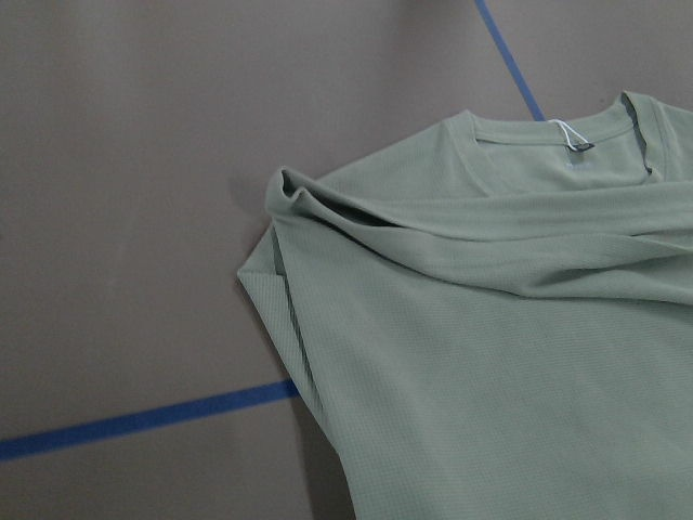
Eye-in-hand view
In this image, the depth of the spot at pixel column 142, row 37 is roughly 14.3 in.
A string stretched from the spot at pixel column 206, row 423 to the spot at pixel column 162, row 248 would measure 4.1 in.
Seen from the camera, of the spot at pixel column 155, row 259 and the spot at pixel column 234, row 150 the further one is the spot at pixel column 234, row 150.
